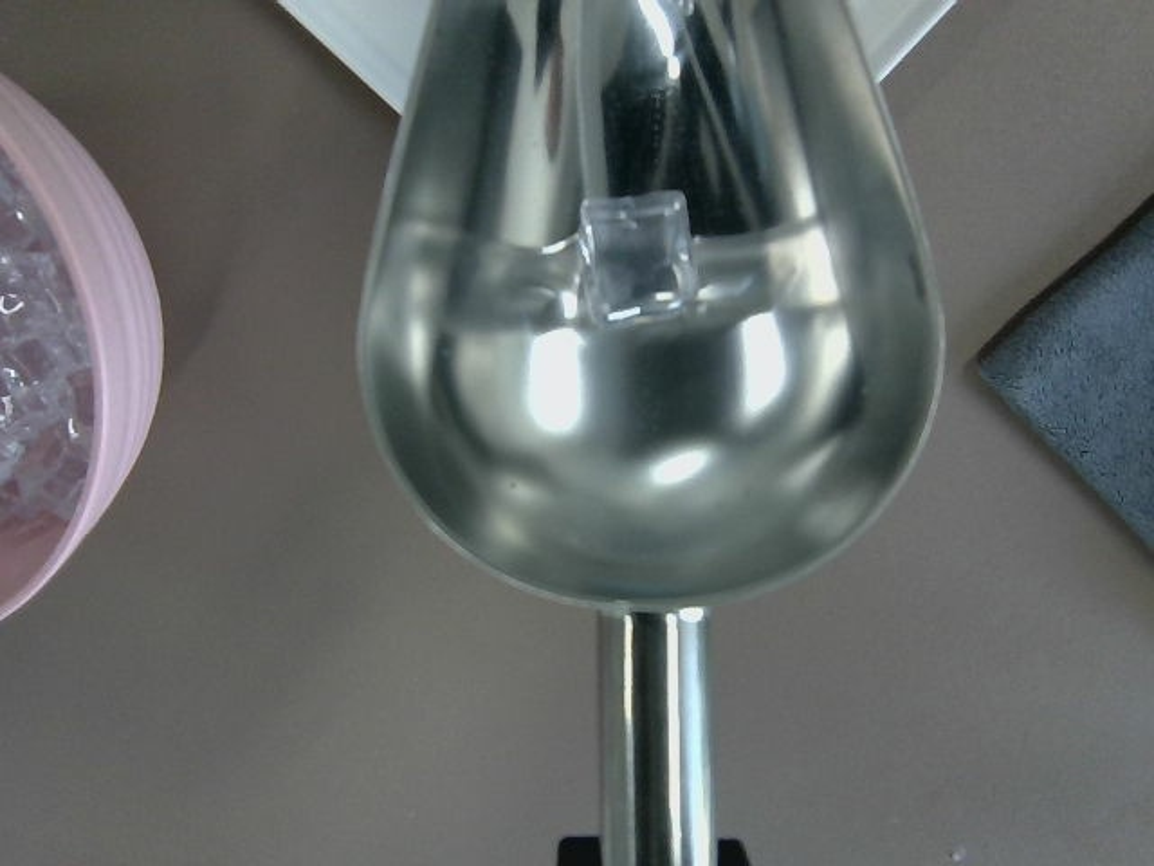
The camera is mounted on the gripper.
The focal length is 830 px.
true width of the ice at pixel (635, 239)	2.0 cm
